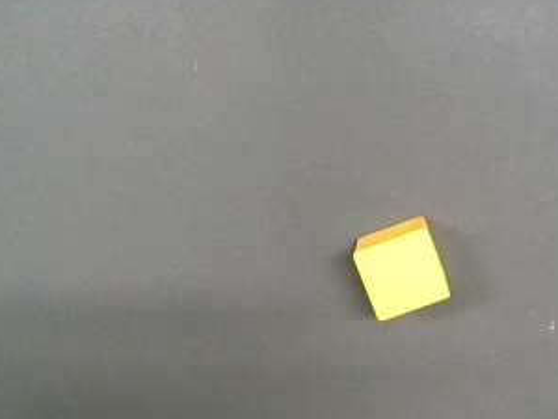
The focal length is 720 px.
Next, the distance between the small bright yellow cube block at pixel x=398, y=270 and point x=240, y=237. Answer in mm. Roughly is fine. 123 millimetres
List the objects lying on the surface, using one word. Block
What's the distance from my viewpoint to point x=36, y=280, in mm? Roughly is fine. 554 millimetres
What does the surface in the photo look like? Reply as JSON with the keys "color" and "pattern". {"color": "grey", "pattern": "plain"}
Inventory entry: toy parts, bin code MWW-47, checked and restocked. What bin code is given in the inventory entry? Bin code MWW-47
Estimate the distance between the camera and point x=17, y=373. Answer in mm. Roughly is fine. 569 millimetres
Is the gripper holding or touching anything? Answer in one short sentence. No gripper is visible in the photo, and nothing is seen being held or touched.
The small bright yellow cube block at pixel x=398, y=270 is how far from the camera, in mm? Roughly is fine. 461 millimetres
